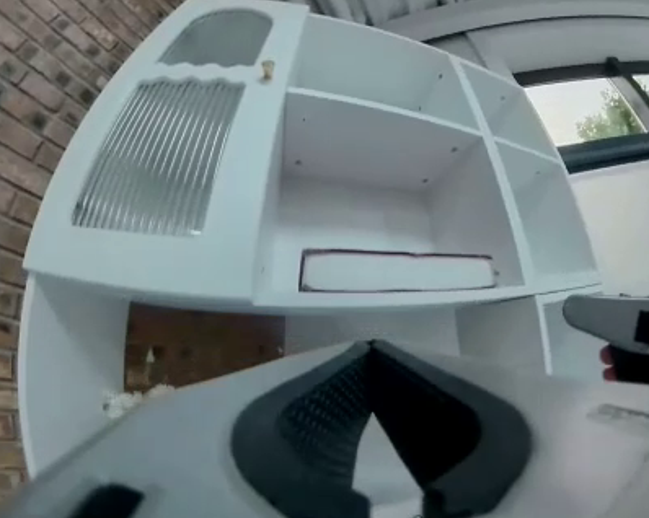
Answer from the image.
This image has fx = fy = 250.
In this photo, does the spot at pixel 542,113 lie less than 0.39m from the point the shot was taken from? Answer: No.
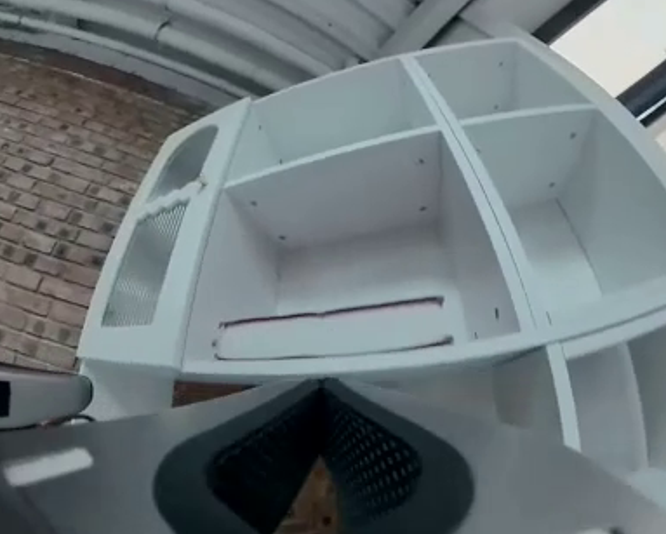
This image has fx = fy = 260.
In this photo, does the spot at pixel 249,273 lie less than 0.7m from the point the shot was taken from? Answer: Yes.
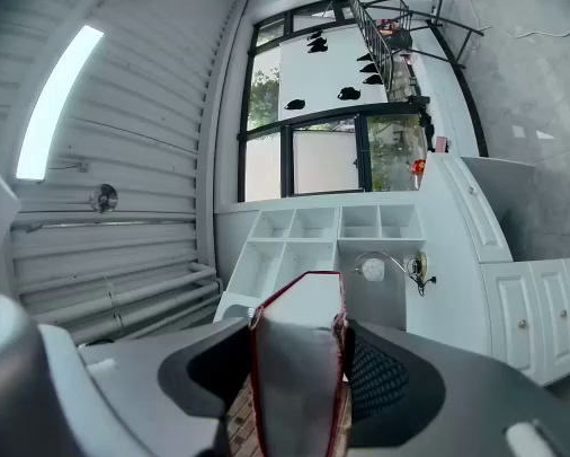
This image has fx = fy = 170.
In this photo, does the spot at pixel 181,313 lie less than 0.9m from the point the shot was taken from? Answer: No.
